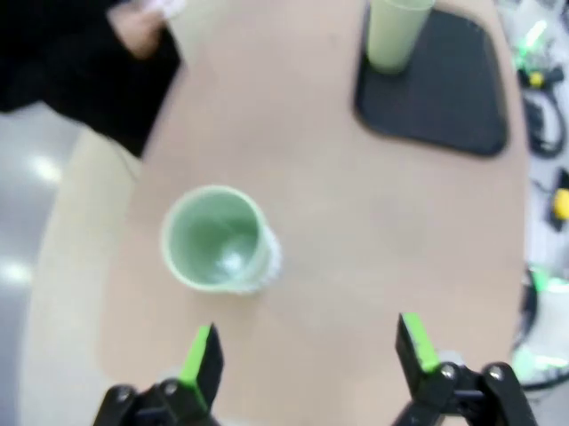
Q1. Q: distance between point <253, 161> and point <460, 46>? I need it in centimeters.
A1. 45.3 centimeters

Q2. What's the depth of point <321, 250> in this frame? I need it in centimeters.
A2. 41.5 centimeters

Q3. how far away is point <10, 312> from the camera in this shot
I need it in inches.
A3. 43.6 inches

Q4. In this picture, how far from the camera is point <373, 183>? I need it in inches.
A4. 17.5 inches

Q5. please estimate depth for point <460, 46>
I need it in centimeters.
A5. 48.0 centimeters

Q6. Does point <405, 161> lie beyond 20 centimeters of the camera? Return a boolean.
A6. true

